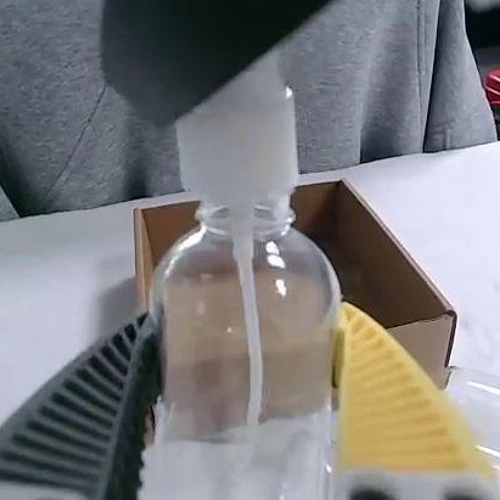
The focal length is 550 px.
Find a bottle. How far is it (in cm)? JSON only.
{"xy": [245, 298], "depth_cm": 10.2}
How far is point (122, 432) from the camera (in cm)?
8.6
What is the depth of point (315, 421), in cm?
11.3
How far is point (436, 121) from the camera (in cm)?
50.6
